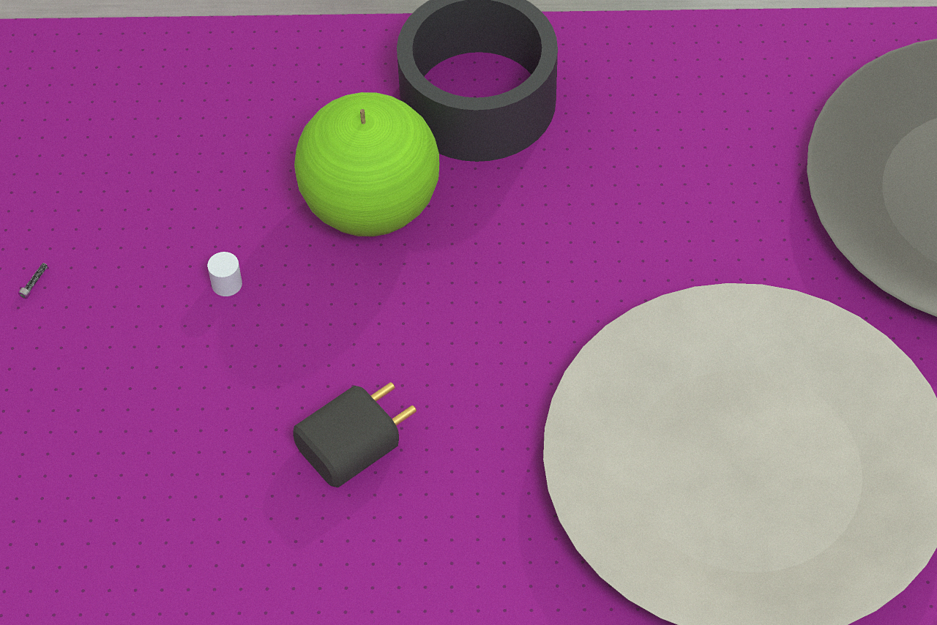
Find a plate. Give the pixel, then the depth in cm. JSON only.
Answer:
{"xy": [746, 459], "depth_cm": 110.7}

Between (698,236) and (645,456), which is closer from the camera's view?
(645,456)

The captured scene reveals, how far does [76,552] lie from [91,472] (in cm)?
4.8

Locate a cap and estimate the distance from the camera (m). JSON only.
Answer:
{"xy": [225, 274], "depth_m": 1.161}

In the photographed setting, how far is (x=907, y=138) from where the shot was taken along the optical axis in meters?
1.226

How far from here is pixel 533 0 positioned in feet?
7.897

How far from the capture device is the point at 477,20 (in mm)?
1250

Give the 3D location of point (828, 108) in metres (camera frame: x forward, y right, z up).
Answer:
(1.219, 0.212, 0.120)

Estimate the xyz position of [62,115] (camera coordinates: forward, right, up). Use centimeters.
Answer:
(125.1, -24.5, 11.9)

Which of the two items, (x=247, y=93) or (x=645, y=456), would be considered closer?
(x=645, y=456)

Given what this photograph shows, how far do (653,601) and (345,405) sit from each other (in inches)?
7.70

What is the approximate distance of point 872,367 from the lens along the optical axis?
3.690ft

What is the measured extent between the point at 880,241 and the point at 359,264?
297 millimetres

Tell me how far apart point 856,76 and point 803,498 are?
0.923 feet

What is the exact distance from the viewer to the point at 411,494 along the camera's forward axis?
1.103 metres

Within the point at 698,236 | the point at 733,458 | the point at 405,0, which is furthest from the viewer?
the point at 405,0

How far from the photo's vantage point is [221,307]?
117.2 cm

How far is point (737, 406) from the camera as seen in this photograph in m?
1.125

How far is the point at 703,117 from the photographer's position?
1243 millimetres
